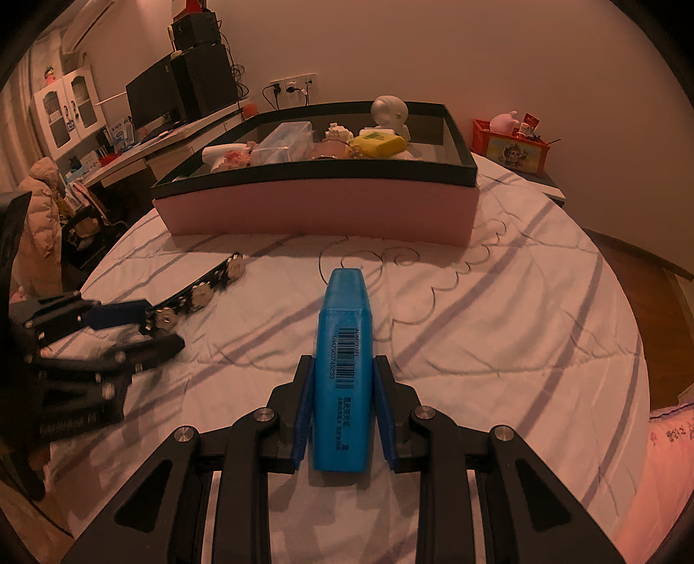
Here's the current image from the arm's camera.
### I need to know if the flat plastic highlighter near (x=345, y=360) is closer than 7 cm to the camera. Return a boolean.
False

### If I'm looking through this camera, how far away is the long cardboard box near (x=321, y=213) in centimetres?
17.6 cm from the camera.

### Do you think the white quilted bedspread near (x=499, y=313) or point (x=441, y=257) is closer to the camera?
It's the white quilted bedspread near (x=499, y=313).

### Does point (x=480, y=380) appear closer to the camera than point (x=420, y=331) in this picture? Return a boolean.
True

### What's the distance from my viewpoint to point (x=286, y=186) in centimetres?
16.5 cm, roughly.

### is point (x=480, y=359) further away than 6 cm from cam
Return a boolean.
True

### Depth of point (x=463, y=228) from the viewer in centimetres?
Depth: 15.6 cm.

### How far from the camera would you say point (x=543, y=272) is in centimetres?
Its depth is about 14.0 cm.

